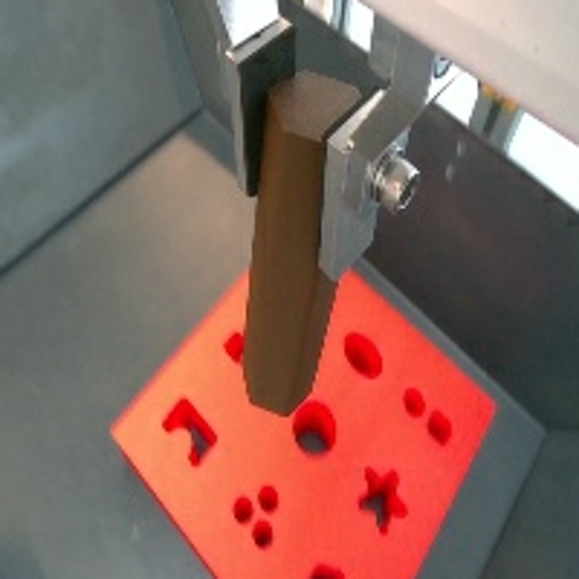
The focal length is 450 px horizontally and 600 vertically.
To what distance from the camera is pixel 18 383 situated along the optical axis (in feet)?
1.39

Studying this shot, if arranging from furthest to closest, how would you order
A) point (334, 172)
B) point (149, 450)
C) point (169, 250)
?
1. point (169, 250)
2. point (149, 450)
3. point (334, 172)

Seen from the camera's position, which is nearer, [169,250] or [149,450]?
[149,450]

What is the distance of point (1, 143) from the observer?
47.0cm

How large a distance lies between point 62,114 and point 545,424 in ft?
1.84

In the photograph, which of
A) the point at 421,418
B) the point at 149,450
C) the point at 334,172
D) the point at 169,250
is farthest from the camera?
the point at 169,250

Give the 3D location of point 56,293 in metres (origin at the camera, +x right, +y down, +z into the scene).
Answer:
(-0.245, 0.003, 0.468)

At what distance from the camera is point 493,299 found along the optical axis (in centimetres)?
42.0

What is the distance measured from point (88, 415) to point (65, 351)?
0.06 metres

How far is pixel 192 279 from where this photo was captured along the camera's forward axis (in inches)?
19.09

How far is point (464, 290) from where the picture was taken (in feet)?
1.44

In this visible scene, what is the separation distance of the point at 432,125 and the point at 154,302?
30.0 cm

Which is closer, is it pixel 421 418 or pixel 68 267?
pixel 421 418

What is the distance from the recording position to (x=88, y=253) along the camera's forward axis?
1.613 ft

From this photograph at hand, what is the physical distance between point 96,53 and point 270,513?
433 mm

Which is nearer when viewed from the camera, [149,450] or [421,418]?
[149,450]

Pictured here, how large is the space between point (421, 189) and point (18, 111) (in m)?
0.42

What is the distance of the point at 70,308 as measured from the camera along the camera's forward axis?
46.1cm

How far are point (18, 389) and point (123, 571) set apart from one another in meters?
0.17

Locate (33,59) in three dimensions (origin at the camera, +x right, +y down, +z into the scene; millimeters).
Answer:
(-279, -188, 485)

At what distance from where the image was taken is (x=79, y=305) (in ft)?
1.52

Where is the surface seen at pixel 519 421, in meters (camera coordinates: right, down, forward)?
(0.223, 0.096, 0.438)

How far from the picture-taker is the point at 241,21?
13.0 centimetres
